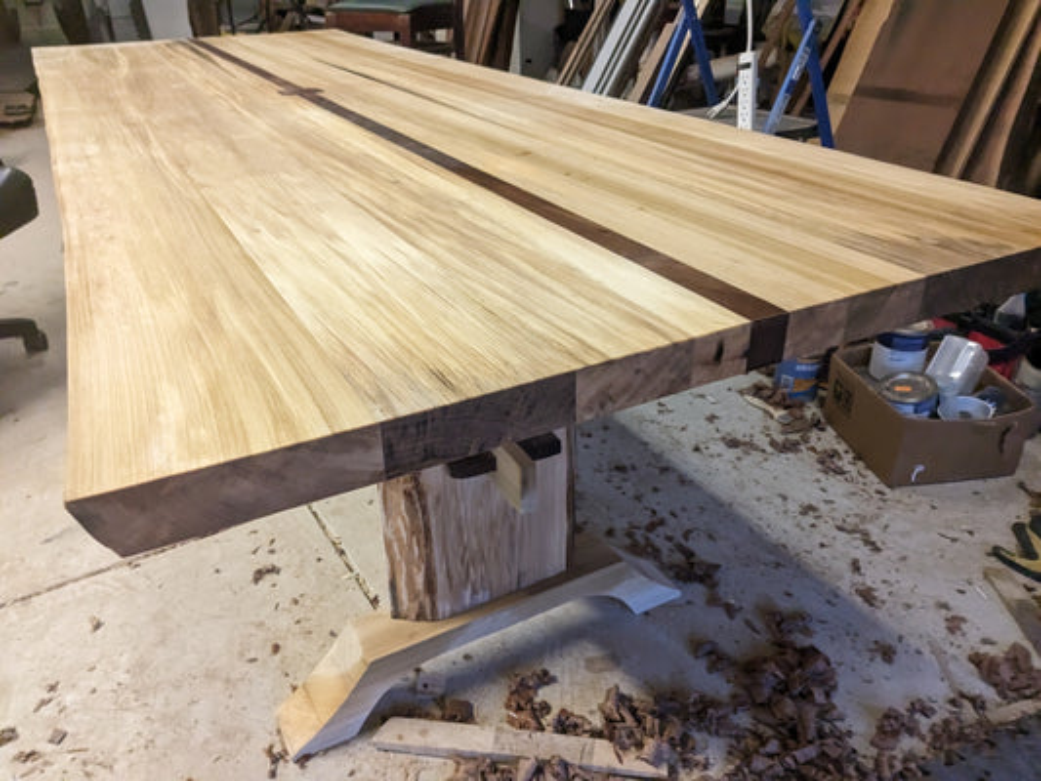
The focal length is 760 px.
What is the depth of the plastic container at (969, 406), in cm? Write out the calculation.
Opposite edges: (937, 409), (995, 409)
Actual size ≈ 11.9 cm
Apparent size = 995 - 937 = 58 px
Depth = focal length * actual size / apparent size = 760 * 11.9 / 58 = 155.9 cm
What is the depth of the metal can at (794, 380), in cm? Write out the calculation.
Opposite edges: (773, 380), (818, 380)
Actual size ≈ 10.4 cm
Apparent size = 818 - 773 = 45 px
Depth = focal length * actual size / apparent size = 760 * 10.4 / 45 = 175.6 cm
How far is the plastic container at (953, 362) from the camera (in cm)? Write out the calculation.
Opposite edges: (972, 340), (941, 397)
Actual size ≈ 13.5 cm
Apparent size = sqrt((972 - 941)^2 + (397 - 340)^2) = 65 px
Depth = focal length * actual size / apparent size = 760 * 13.5 / 65 = 157.8 cm
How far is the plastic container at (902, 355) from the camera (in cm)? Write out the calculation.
Opposite edges: (869, 355), (927, 355)
Actual size ≈ 12.2 cm
Apparent size = 927 - 869 = 58 px
Depth = focal length * actual size / apparent size = 760 * 12.2 / 58 = 159.9 cm
